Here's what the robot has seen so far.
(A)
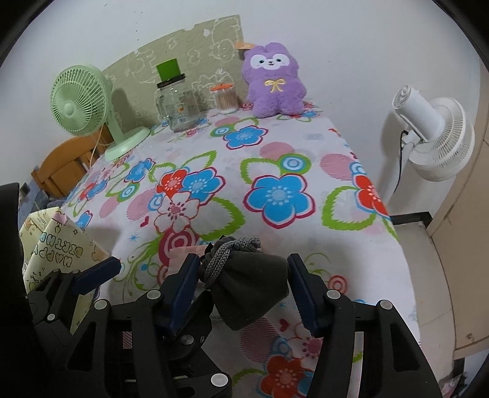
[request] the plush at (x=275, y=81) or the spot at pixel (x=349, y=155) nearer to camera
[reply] The spot at pixel (x=349, y=155).
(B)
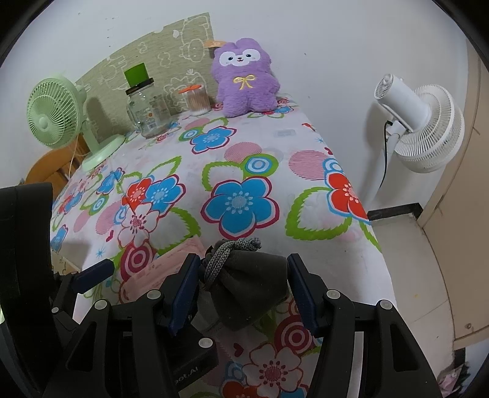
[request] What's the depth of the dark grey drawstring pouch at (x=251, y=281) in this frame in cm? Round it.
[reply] 10 cm.
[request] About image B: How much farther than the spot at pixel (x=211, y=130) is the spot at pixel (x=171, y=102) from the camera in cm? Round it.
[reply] 12 cm.
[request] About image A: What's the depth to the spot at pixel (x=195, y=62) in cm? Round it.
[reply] 40 cm.
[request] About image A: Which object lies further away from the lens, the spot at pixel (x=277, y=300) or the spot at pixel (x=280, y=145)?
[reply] The spot at pixel (x=280, y=145).
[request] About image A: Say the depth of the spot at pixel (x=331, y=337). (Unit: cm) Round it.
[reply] 5 cm.
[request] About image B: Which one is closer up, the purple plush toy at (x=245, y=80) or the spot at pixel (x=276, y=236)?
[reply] The spot at pixel (x=276, y=236).
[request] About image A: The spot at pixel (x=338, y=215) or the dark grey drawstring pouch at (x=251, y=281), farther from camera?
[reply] The spot at pixel (x=338, y=215).
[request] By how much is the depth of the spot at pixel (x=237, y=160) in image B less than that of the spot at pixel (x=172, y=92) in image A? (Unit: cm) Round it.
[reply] 10 cm.
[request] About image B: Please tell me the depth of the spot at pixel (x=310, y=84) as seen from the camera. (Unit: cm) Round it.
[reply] 42 cm.
